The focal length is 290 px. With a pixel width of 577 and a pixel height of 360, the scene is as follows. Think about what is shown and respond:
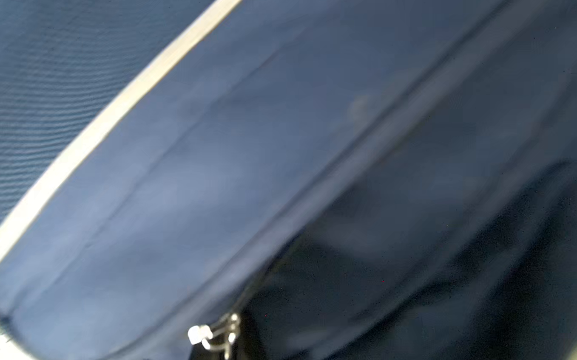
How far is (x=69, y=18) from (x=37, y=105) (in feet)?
0.088

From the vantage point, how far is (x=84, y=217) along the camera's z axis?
0.220 ft

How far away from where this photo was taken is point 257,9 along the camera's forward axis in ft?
0.219

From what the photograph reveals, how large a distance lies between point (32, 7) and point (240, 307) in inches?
4.32

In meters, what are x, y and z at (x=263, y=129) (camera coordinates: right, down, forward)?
(-0.006, -0.011, 0.065)

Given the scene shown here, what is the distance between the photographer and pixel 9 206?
2.73 inches

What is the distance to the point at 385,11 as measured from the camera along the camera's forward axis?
65 millimetres

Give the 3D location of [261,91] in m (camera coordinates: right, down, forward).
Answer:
(-0.007, -0.019, 0.065)

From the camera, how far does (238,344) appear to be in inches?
3.04

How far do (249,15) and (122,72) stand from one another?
3.7 centimetres

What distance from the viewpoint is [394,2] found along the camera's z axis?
0.065 metres

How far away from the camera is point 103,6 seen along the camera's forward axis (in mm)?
74

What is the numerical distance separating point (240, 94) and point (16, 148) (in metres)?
0.070

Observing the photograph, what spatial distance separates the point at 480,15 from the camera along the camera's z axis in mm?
65

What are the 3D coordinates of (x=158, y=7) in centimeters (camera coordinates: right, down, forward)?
(-3.6, -4.5, 7.2)

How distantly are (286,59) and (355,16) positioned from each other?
0.017 m

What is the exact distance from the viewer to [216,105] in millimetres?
64

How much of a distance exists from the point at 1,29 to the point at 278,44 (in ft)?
0.309
